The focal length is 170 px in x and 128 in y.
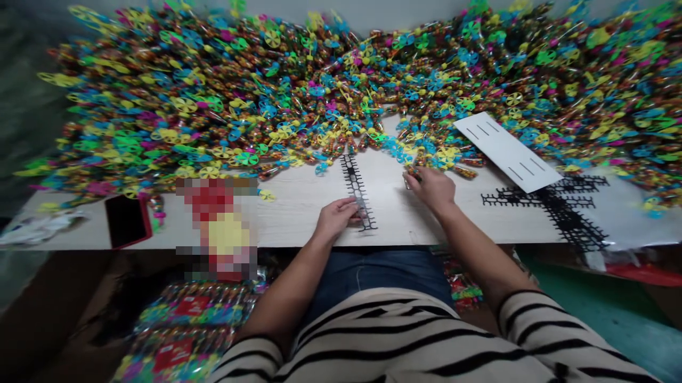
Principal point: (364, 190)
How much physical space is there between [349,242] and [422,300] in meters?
0.188

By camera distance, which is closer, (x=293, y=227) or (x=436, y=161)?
(x=293, y=227)

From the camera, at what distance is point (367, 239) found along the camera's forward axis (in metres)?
0.382

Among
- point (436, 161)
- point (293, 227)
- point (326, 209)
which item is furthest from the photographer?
point (436, 161)

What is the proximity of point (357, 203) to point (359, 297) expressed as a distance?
219 mm

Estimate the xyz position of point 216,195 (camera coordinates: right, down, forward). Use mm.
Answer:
(-205, 10, 235)

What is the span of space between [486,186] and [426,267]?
31.1 centimetres

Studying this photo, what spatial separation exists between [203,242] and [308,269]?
28.7 cm

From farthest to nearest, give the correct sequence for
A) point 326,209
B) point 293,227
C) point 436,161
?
point 436,161
point 293,227
point 326,209

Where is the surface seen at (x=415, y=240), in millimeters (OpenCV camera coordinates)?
(115, 153, 383)

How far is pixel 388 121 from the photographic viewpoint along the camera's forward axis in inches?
20.30

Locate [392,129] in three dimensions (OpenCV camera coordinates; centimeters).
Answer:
(8.2, -23.6, 50.1)

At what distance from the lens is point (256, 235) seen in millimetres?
421

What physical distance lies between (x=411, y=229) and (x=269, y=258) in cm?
58.1

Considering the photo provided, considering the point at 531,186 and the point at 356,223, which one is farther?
the point at 531,186

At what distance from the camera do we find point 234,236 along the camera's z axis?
0.403 m

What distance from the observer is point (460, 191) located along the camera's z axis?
1.439ft

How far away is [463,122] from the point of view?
18.60 inches

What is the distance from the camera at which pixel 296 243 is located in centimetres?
39.7

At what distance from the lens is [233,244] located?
0.401 metres

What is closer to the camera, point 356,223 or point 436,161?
point 356,223

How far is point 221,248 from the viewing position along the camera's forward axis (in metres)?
0.391

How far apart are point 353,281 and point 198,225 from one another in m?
0.373
